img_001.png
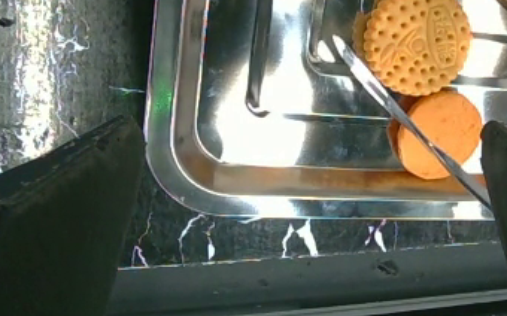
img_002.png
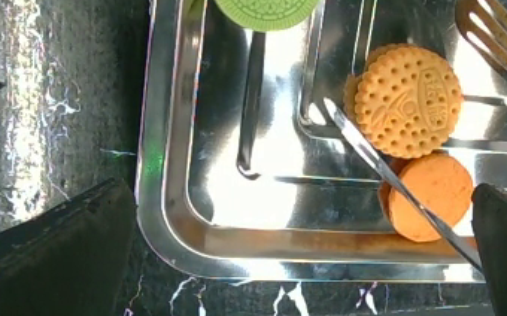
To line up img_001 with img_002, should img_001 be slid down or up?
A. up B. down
B
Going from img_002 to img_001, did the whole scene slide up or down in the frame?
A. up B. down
A
